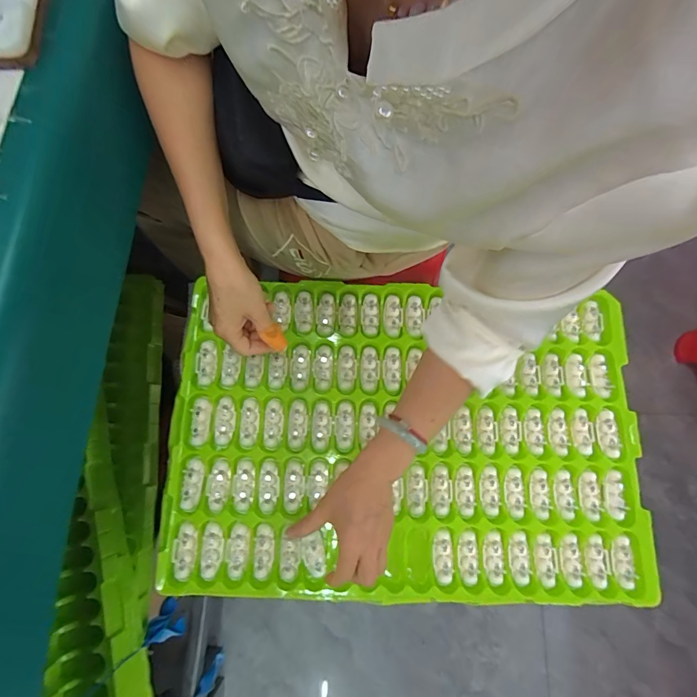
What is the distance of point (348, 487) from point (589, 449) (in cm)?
32.8

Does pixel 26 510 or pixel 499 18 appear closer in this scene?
pixel 499 18

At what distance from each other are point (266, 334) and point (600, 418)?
1.459ft

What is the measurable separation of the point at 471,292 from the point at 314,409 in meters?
0.26

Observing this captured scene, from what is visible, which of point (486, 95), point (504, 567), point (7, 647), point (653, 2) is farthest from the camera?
point (504, 567)

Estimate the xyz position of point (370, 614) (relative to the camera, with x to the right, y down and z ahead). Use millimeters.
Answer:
(52, 643, 944)

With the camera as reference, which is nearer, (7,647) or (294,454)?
(7,647)

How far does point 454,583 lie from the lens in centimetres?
46.6

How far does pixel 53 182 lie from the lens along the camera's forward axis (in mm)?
304

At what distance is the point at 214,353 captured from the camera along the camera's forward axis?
1.728 feet

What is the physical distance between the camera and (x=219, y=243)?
0.38 meters

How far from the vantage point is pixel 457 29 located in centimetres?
15.5

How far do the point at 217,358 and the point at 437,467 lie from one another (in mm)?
323

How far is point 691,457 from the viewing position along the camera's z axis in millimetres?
1088

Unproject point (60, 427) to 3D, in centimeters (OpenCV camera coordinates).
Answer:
(-22.4, 6.1, 30.4)

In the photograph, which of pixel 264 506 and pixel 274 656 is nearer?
pixel 264 506

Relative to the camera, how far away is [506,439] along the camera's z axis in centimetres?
51.0

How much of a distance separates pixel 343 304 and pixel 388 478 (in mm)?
247

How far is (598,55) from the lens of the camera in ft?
0.54

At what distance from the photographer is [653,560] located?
18.17 inches

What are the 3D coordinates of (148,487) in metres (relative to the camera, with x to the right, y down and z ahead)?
(-0.298, 0.207, 0.580)

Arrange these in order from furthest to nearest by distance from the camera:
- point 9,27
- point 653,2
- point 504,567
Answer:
point 504,567 > point 9,27 > point 653,2

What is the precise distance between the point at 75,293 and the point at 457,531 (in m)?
0.48
